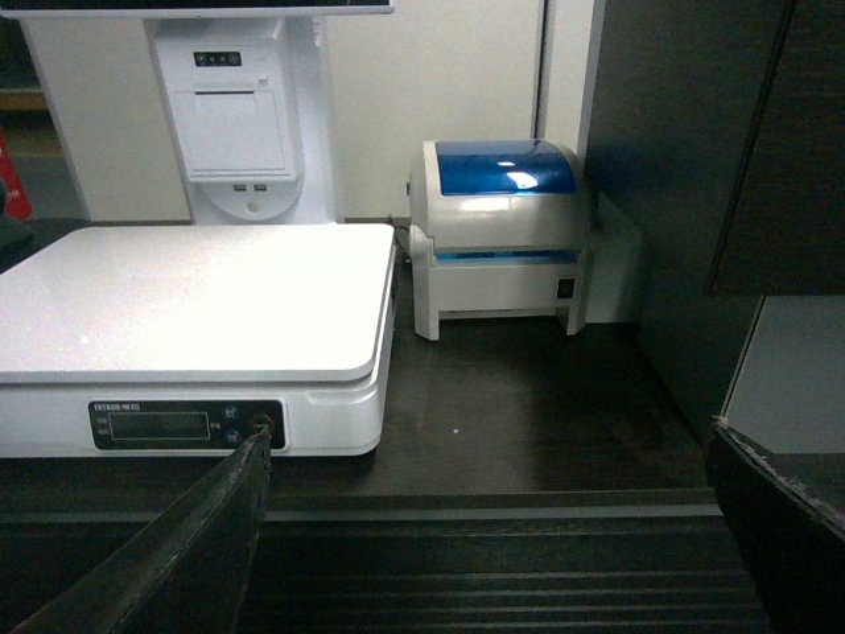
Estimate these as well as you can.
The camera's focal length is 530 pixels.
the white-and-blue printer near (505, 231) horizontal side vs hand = right
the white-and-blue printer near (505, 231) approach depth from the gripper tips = 38.6 cm
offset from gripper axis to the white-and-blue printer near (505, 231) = right 5.2 cm and down 9.6 cm
